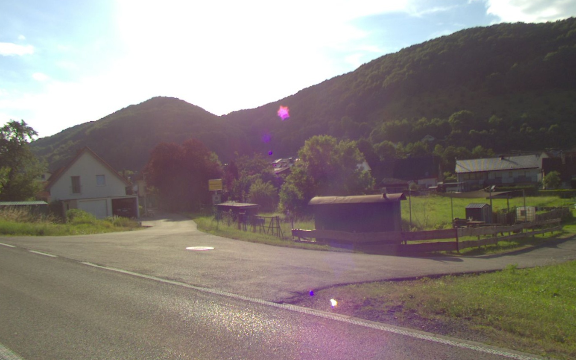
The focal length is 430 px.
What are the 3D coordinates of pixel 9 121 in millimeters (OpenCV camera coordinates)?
(-22876, -4654, 34595)

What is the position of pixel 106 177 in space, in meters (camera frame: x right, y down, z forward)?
(-22.09, -0.35, 51.51)

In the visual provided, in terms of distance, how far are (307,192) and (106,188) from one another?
25589 mm

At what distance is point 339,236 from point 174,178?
43.2m

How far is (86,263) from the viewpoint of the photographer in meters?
9.04

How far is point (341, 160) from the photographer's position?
44995mm

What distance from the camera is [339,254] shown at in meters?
13.2

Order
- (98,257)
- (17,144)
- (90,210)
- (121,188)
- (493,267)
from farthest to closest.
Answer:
1. (121,188)
2. (90,210)
3. (17,144)
4. (493,267)
5. (98,257)

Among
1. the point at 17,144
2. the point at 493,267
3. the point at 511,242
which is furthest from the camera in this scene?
the point at 17,144

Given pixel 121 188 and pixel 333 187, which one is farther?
pixel 121 188

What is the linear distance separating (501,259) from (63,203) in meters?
42.5

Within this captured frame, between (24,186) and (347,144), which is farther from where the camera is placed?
(347,144)

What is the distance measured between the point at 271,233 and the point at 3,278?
53.3ft

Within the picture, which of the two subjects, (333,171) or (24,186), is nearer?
(24,186)

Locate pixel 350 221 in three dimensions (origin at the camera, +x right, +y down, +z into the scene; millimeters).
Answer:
(2498, 1600, 16996)

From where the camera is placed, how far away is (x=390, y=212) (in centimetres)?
1637

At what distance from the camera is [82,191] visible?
165ft

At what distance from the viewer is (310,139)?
45356mm

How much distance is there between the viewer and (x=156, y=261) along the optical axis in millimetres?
9799

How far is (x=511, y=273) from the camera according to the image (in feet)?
32.6

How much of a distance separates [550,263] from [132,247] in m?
12.2

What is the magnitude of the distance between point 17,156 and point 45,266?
32108mm

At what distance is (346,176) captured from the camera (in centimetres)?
4233
